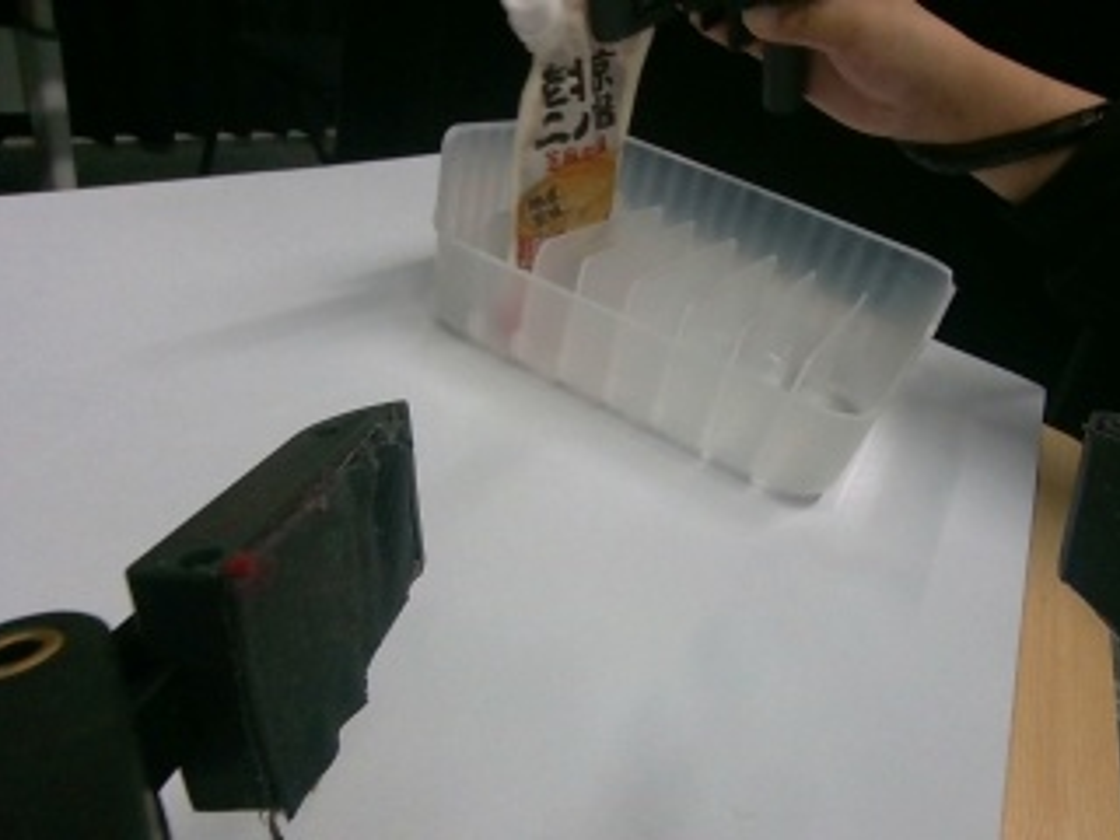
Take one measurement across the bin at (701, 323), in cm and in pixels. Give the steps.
True size ≈ 24.6 cm
Opposite edges: (440, 200), (894, 394)
Apparent size = √((894 − 440)² + (394 − 200)²) = 494 px
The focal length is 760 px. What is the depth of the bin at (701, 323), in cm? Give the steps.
Distance from the camera = focal length × true size / apparent size = 760 × 24.6 / 494 = 37.8 cm
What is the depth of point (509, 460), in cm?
30.4
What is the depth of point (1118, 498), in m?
0.088
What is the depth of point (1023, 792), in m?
0.259
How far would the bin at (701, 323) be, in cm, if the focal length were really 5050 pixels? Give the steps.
Distance from the camera = focal length × true size / apparent size = 5050 × 24.6 / 494 = 251.5 cm
